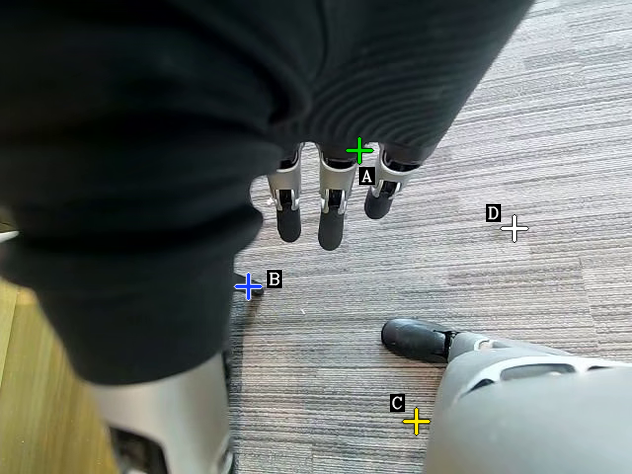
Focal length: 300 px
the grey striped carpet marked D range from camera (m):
0.509
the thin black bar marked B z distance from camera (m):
0.556
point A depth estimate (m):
0.111
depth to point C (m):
0.482
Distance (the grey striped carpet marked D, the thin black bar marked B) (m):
0.475
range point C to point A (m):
0.512
